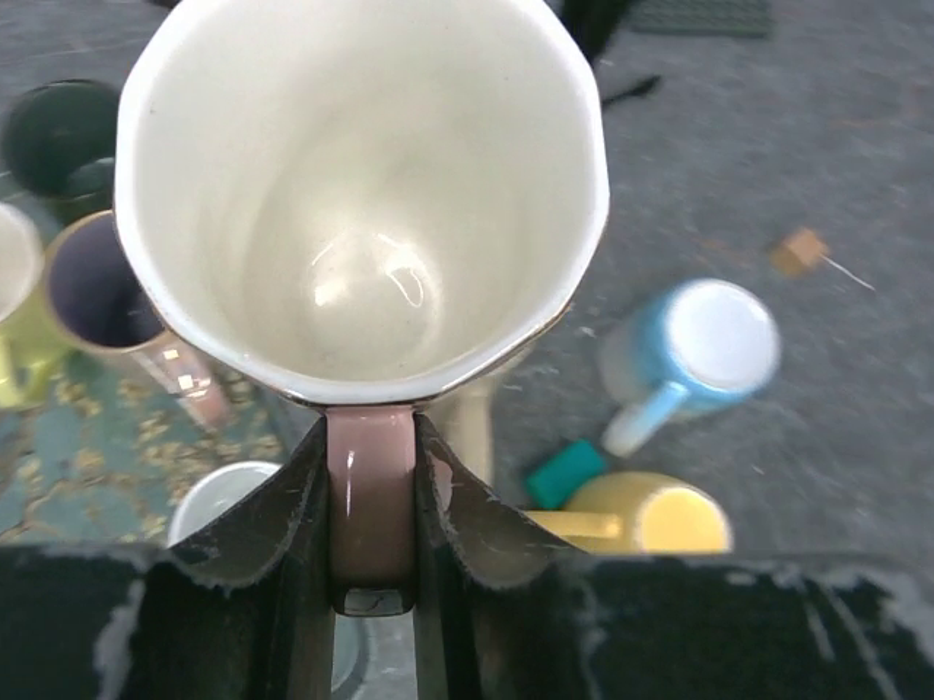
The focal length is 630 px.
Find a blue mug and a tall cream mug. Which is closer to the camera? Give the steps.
Blue mug: pixel (692, 350), depth: about 38.5 cm
Tall cream mug: pixel (361, 174), depth: about 15.1 cm
Depths: 15.1 < 38.5
Answer: tall cream mug
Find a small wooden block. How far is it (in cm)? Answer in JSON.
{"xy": [799, 251], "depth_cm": 48.0}
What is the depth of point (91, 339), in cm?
34.4
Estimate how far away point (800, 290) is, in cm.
49.8
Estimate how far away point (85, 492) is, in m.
0.42
